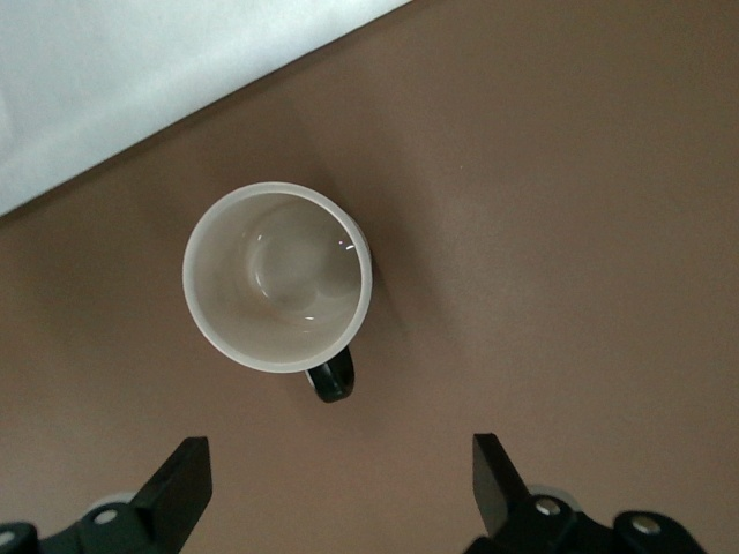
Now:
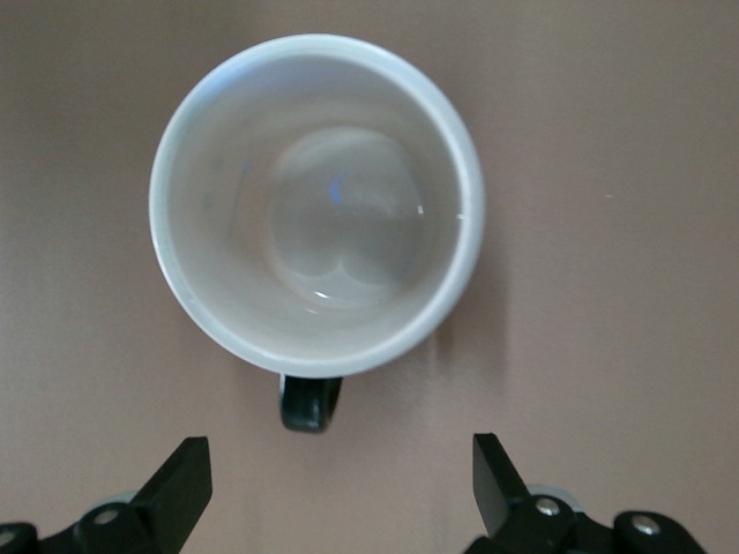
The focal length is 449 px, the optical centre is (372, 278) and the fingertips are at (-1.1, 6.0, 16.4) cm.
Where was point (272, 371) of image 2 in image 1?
[299, 371]
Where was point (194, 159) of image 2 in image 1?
[206, 283]
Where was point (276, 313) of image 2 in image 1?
[288, 341]
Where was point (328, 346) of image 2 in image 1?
[323, 344]
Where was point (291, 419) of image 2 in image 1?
[326, 396]
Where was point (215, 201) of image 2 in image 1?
[225, 296]
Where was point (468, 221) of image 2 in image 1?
[356, 245]
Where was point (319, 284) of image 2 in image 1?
[309, 311]
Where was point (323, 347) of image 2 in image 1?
[321, 346]
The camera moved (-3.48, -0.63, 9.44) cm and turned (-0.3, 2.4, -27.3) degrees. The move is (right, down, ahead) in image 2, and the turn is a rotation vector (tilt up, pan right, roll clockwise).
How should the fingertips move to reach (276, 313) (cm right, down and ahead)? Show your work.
Same point in image 1: (288, 341)
Lens distortion: small
Corrected for the turn = (288, 341) rotated by (0.3, -2.4, 27.3) degrees = (250, 289)
Disparity in x = 250 - 276 = -26 px
Pixels from centre = 250 - 372 = -122 px
Depth = (focal length * move right - pixels from centre * move ahead) / disparity = (449 * (-3.48) - (-122) * 9.44) / (-26) = (-1562.52 - (-1151.68)) / (-26) = -410.84 / (-26) = 15.8 cm
Right of the camera = (x - centre x) * depth / focal length = (276 - 372) * 15.8 / 449 = -3.4 cm
Down from the camera = (y - centre y) * depth / focal length = (313 - 278) * 15.8 / 449 = 1.2 cm
From the fingertips = (right, down, depth) - fingertips = (-3.4, 1.2, 15.8) - (-1.1, 6.0, 16.4) = (-2.3, -4.8, -0.6) cm
Is that point where the fingertips would close? no
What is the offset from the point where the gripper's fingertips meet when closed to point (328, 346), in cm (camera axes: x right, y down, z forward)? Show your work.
Same point in image 1: (323, 344)
Lens distortion: small
Corrected for the turn = (323, 344) rotated by (0.3, -2.4, 27.3) degrees = (280, 308)
Disparity in x = 280 - 328 = -48 px
Pixels from centre = 280 - 372 = -92 px
Depth = (focal length * move right - pixels from centre * move ahead) / disparity = (449 * (-3.48) - (-92) * 9.44) / (-48) = (-1562.52 - (-868.48)) / (-48) = -694.04 / (-48) = 14.5 cm
Right of the camera = (x - centre x) * depth / focal length = (328 - 372) * 14.5 / 449 = -1.4 cm
Down from the camera = (y - centre y) * depth / focal length = (346 - 278) * 14.5 / 449 = 2.2 cm
From the fingertips = (right, down, depth) - fingertips = (-1.4, 2.2, 14.5) - (-1.1, 6.0, 16.4) = (-0.3, -3.8, -1.9) cm
Is that point where the fingertips would close? no
